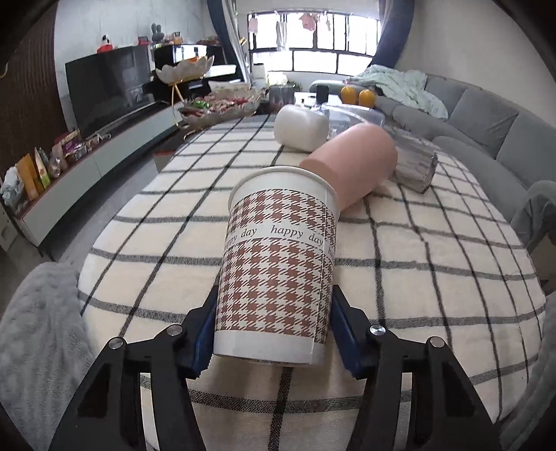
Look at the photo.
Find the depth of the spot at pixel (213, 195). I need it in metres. around 0.227 metres
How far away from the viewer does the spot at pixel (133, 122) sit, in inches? around 50.8 inches
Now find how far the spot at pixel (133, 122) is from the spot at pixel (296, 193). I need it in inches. around 75.3 inches
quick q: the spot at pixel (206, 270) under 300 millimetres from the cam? yes
